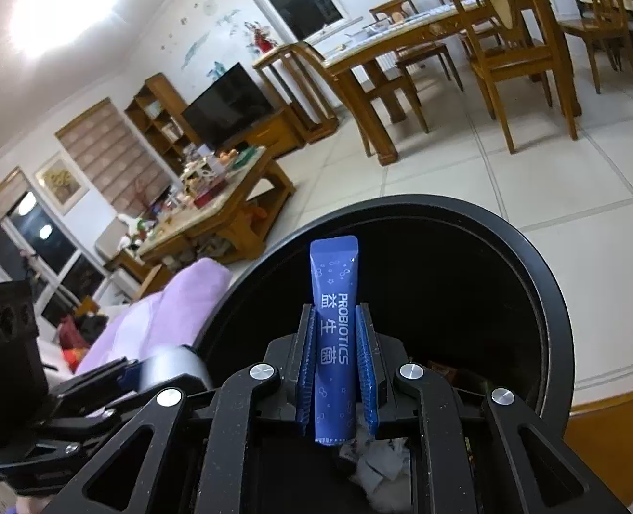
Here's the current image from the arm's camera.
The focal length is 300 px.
1. Tell me the distance between the camera and the spot at pixel (475, 59).
1.26 meters
2. Tell me the distance between the camera and the spot at pixel (577, 208).
0.84 meters
3. Tell me the distance between the camera and the spot at pixel (85, 278).
3.01 meters
4. Tell me the distance between the camera and the spot at pixel (137, 188).
3.75 meters
5. Tell me the distance between the camera and the spot at pixel (518, 112).
1.46 meters
